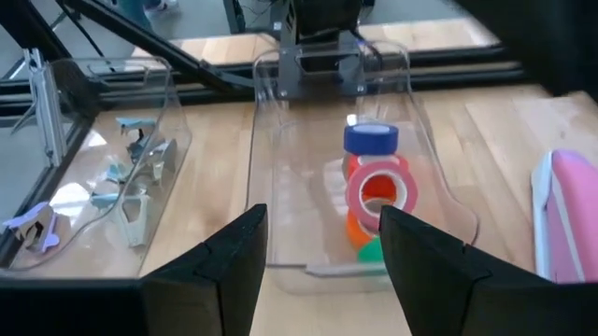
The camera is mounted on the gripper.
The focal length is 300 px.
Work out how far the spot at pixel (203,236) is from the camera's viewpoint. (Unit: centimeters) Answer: That's 32.8 centimetres.
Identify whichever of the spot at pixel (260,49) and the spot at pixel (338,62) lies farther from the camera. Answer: the spot at pixel (260,49)
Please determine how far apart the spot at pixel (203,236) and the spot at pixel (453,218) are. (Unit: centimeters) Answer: Close to 26.8 centimetres.
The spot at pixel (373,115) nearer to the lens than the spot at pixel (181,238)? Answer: No
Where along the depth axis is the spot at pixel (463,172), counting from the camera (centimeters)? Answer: I'd estimate 35.2 centimetres.
